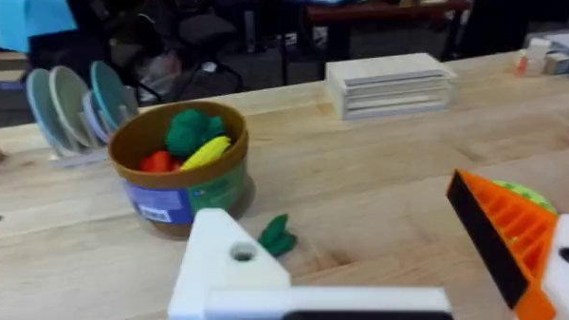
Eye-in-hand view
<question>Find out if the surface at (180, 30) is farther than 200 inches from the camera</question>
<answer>No</answer>
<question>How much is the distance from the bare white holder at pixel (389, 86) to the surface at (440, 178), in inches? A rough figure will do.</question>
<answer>Around 7 inches, point to point.</answer>
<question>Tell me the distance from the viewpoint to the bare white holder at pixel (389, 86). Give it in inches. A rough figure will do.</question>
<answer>Its depth is about 22 inches.</answer>
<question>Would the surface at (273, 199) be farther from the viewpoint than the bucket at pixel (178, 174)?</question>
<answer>Yes</answer>
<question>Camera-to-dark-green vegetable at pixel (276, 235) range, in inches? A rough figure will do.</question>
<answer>I'd say 13 inches.</answer>
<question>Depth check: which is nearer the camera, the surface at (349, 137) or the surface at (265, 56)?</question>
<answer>The surface at (349, 137) is closer to the camera.</answer>
